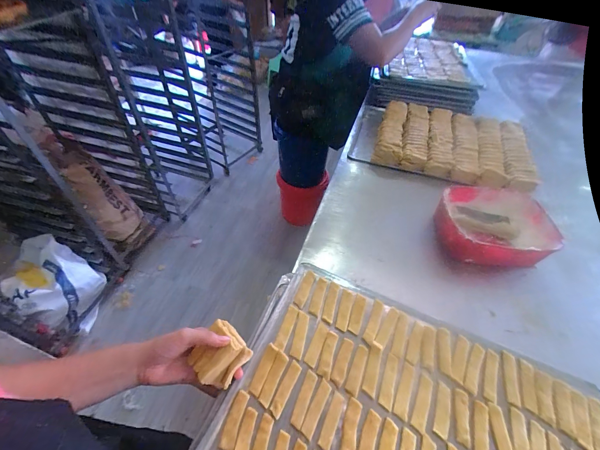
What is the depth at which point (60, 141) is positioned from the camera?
4.244ft

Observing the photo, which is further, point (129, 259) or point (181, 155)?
point (181, 155)

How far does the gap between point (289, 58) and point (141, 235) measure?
3.850 feet

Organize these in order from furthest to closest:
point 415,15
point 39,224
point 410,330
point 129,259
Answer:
1. point 129,259
2. point 39,224
3. point 415,15
4. point 410,330

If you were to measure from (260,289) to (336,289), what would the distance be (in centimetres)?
119.8

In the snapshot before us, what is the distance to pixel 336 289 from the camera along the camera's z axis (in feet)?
1.482

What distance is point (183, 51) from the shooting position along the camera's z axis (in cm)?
143.0

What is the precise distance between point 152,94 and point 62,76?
0.398m

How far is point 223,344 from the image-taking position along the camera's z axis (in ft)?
1.152

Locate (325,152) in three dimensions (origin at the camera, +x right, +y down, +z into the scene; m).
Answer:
(0.130, -0.370, 1.429)

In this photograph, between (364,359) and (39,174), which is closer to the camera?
(364,359)

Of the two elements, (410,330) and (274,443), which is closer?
(274,443)

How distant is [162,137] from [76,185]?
23.09 inches

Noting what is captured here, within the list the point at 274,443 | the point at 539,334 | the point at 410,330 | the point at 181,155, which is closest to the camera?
the point at 274,443

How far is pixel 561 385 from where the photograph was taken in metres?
0.377

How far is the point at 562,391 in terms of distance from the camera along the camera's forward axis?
1.221 ft

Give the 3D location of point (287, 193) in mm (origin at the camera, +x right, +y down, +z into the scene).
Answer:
(-73, -188, 1657)

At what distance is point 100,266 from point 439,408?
4.685ft

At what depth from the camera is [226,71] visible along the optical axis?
1887 millimetres

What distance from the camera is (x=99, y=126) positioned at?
48.06 inches

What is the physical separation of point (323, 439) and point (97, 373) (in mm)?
274

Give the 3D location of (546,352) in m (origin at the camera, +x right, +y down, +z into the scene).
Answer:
(0.395, 0.204, 0.448)

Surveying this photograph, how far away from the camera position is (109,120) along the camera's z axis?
119.3 centimetres
